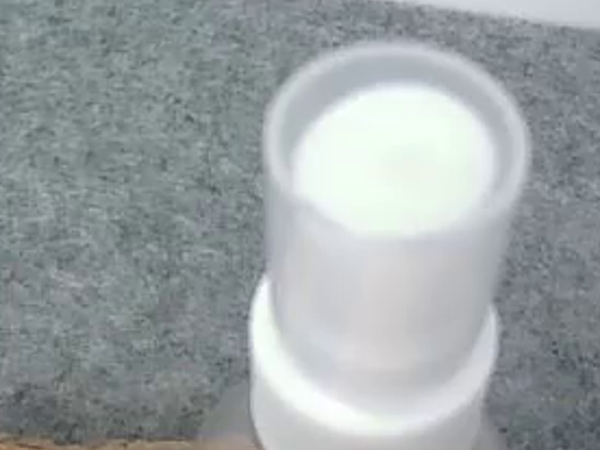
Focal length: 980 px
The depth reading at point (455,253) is 0.072 meters.
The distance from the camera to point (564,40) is 0.296 meters.
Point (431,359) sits 0.082 meters from the camera.
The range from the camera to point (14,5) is 0.295 meters.
